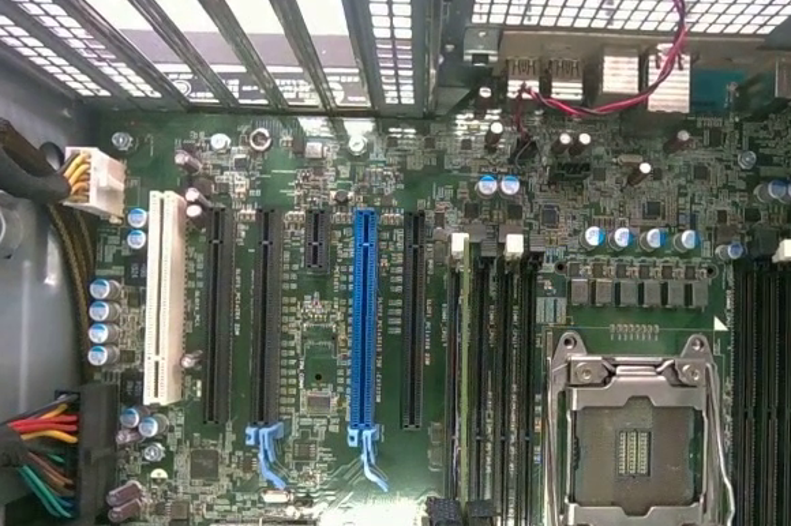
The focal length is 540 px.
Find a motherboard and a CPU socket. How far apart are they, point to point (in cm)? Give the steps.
Motherboard: pixel (535, 314), depth ≈ 23.0 cm
CPU socket: pixel (634, 468), depth ≈ 22.9 cm
Gap in the image plane ≈ 7.9 cm
Depth gap = 23.0 - 22.9 = 0.1 cm
Total distance = sqrt(gap in the image plane^2 + depth gap^2) = sqrt(7.9^2 + 0.1^2) = 7.9 cm
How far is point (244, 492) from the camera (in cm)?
22.7
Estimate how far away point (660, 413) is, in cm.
23.0
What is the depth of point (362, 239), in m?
0.223
